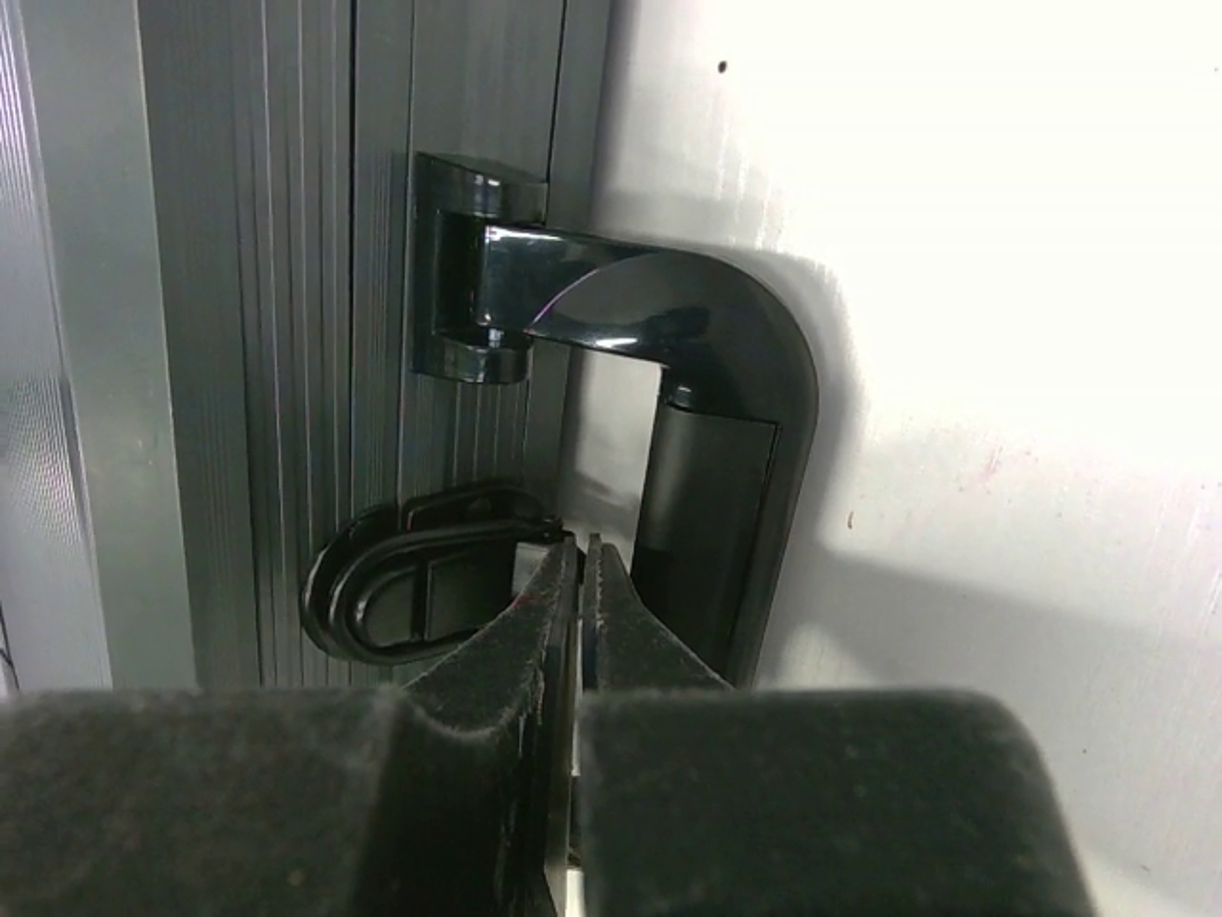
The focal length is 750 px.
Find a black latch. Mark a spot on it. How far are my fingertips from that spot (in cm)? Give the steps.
Where the fingertips would meet: at (585, 562), depth ≈ 14.9 cm
Black latch: at (413, 574), depth ≈ 15.8 cm
Forward = object depth − fingertip depth = 15.8 − 14.9 = 0.9 cm
Right of the fingertips ≈ -3.7 cm
Down from the fingertips ≈ 0.4 cm
Straight-line distance = √(forward² + right² + down²) = √(0.9² + (-3.7)² + 0.4²) = 3.8 cm
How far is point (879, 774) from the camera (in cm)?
3.2
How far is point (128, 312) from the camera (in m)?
0.113
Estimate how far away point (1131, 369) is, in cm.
10.0
